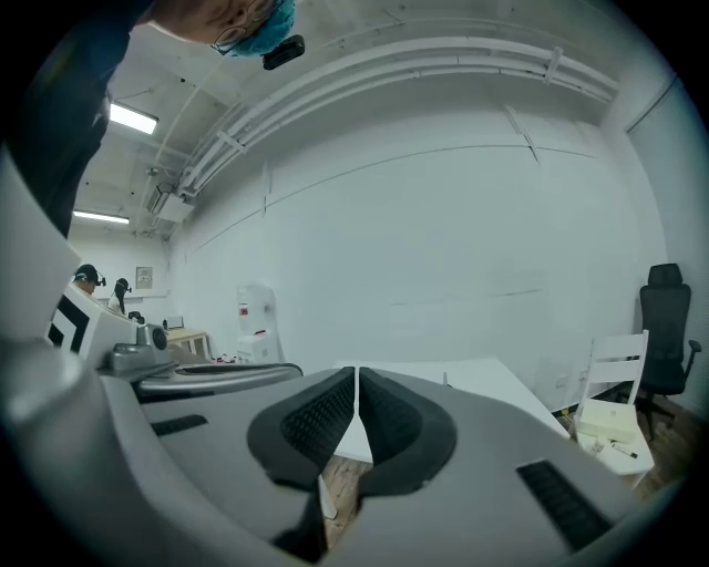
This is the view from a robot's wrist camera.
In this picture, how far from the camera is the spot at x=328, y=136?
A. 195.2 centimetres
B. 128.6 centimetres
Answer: B
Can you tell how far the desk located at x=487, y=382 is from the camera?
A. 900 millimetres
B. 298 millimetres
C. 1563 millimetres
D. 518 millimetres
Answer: D
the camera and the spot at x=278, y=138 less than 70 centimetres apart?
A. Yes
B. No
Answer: B
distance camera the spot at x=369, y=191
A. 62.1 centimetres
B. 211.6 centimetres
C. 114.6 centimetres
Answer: C
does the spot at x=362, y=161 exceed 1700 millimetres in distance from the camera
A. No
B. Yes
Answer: A
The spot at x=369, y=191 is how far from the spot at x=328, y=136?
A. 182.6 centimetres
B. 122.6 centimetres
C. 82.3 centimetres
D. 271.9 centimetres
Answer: C
